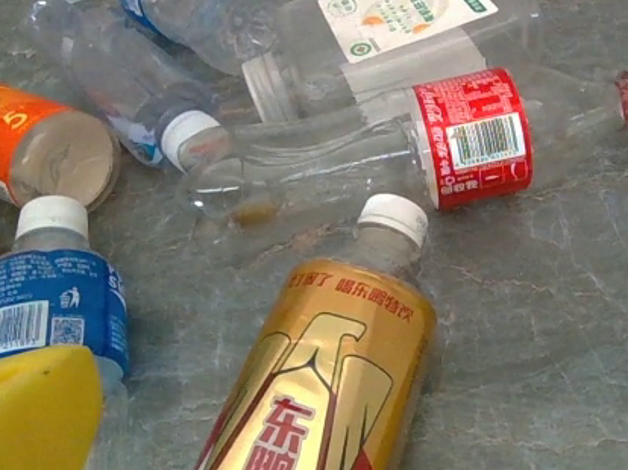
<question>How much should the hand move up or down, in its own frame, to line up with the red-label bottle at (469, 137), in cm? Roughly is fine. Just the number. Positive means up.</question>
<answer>-4</answer>
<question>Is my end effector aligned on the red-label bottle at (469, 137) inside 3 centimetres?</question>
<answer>nope</answer>
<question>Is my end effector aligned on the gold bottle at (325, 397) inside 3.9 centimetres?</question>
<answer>nope</answer>
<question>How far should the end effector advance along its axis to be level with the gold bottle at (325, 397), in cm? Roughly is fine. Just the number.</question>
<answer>7</answer>
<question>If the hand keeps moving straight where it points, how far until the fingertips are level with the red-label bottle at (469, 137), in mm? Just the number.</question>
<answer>172</answer>
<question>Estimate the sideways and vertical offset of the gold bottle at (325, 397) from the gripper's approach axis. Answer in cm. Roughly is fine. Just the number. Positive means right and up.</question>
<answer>[-2, -9]</answer>
